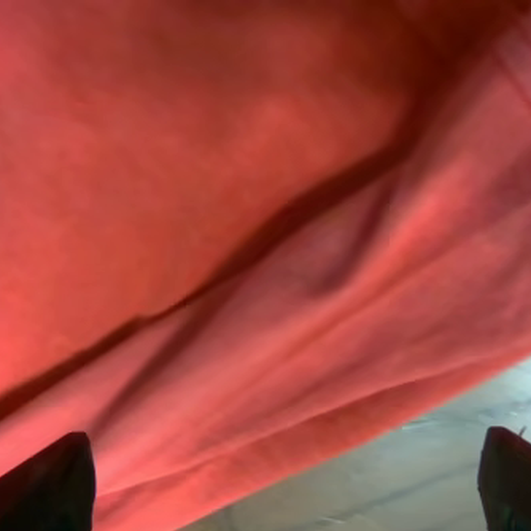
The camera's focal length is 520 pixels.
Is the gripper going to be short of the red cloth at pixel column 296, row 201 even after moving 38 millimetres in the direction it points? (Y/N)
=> Y
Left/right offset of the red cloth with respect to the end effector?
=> My estimate is 4 millimetres right.
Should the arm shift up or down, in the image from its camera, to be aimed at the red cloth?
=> Move the hand up.
